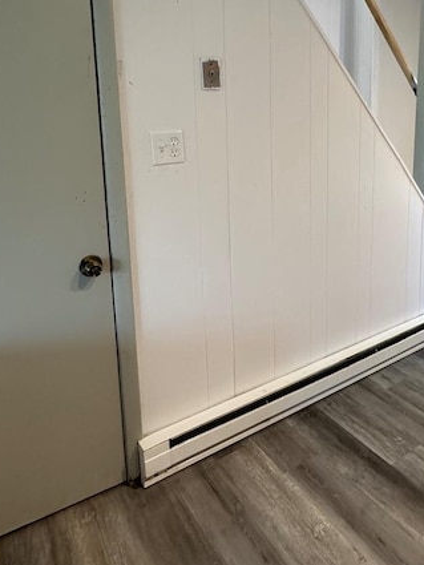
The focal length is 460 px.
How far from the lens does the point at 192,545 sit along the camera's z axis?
5.58 feet

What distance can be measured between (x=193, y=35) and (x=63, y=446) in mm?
1523

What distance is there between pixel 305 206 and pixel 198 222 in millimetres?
551

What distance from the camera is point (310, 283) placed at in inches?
85.8

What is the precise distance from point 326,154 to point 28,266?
4.27 ft

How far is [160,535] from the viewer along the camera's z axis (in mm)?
1757

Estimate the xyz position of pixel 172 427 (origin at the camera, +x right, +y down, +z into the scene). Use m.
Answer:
(-0.14, 0.53, 1.97)

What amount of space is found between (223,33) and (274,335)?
1.31m

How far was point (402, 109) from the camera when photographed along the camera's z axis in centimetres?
316

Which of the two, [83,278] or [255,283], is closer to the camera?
[83,278]

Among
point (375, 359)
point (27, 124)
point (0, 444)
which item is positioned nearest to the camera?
point (27, 124)

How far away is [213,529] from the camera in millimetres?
1747

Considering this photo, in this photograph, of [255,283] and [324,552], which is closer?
[324,552]

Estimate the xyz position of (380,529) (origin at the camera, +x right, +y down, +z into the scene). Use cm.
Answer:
(59, 81, 168)

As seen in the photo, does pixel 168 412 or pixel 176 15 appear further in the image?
pixel 168 412

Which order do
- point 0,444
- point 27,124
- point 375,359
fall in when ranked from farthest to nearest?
1. point 375,359
2. point 0,444
3. point 27,124

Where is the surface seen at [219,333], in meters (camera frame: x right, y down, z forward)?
(0.05, 0.18, 1.97)

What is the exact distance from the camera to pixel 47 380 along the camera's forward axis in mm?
1711

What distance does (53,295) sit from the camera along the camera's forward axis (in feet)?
5.33

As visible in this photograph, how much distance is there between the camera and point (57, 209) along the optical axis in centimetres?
153

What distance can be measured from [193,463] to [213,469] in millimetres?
87

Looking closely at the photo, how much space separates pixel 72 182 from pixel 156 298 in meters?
0.52

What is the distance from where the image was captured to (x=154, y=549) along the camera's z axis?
1.71m
